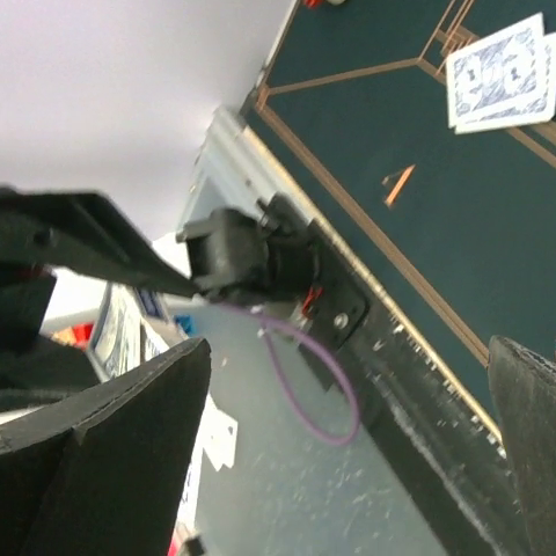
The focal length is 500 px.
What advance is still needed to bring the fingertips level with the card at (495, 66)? roughly 12.9 inches
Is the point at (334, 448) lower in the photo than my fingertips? yes
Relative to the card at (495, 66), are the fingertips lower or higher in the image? lower
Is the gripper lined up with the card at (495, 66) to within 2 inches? no
